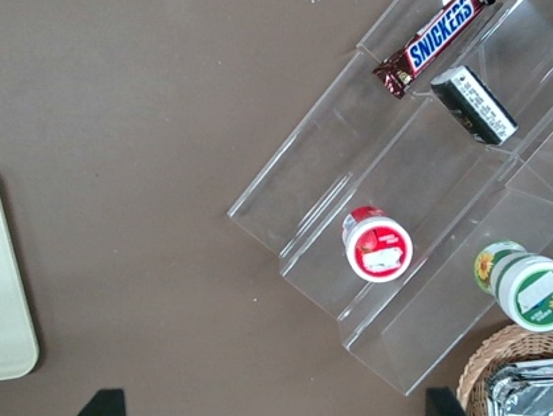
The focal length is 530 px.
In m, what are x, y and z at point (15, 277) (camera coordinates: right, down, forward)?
(-0.295, 0.079, 0.619)

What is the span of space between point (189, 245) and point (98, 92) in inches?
7.60

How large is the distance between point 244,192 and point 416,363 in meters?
0.258

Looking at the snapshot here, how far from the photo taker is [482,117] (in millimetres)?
418

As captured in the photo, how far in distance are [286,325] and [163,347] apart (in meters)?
0.148

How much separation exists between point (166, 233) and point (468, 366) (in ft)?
1.239

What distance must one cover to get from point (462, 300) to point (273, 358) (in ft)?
0.785

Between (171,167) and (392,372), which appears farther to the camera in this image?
(171,167)

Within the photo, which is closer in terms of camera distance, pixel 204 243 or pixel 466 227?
pixel 466 227

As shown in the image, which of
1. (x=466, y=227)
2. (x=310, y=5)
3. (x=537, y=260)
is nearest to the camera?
(x=537, y=260)

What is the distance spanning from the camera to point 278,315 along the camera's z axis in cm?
61.8

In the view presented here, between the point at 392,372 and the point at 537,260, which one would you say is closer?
the point at 537,260

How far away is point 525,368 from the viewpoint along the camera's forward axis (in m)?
0.571

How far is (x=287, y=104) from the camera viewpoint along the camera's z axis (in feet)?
1.896

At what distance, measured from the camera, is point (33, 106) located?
1.928ft

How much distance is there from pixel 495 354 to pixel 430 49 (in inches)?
13.66

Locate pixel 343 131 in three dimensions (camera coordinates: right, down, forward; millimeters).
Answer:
(74, -84, 578)

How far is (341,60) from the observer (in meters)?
0.567

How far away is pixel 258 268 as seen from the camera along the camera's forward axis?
61.0 centimetres

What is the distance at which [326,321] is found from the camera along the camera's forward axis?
0.618m

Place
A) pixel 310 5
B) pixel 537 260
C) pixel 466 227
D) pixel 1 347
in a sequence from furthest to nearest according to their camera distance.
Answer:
pixel 1 347
pixel 310 5
pixel 466 227
pixel 537 260

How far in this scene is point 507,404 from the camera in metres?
0.563

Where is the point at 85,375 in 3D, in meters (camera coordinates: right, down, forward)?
(-0.226, 0.200, 0.643)
